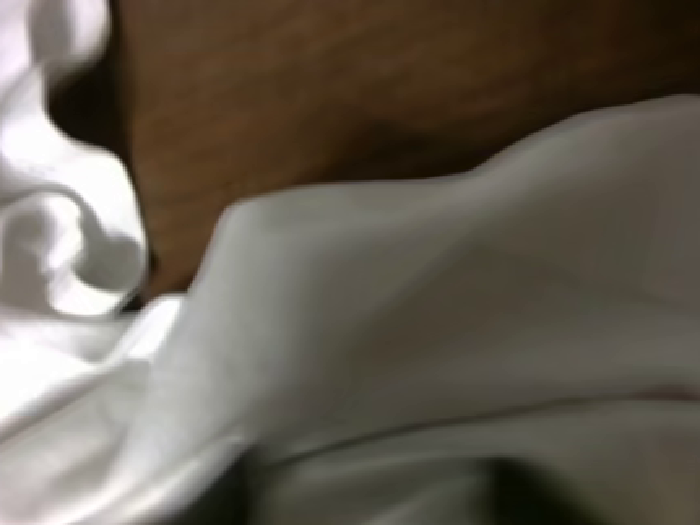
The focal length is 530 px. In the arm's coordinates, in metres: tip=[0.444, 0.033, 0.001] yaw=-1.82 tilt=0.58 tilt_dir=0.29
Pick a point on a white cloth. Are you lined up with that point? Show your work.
White cloth: pixel (593, 309)
Going straight down, the gripper lands at: (386, 465)
Error right in the image ≈ 0.039 m
Error up in the image ≈ 0.032 m
Image right, in the arm's axes = (cos(yaw), sin(yaw)) = (cos(-1.82), sin(-1.82)) = (-0.247, -0.969)
Image up, in the arm's axes = (-sin(yaw), cos(yaw)) = (0.969, -0.247)
Move = error right × image right + error up × image up = 0.039 × (-0.247, -0.969) + 0.032 × (0.969, -0.247) = (0.021, -0.046) m
Target = tip + move = (0.444, 0.033) + (0.021, -0.046) = (0.465, -0.013) m
Distance to move = √(0.021² + (-0.046)²) = 0.051 m
Lined up (within 0.02 m)? 0.051 ≥ 0.02, so no
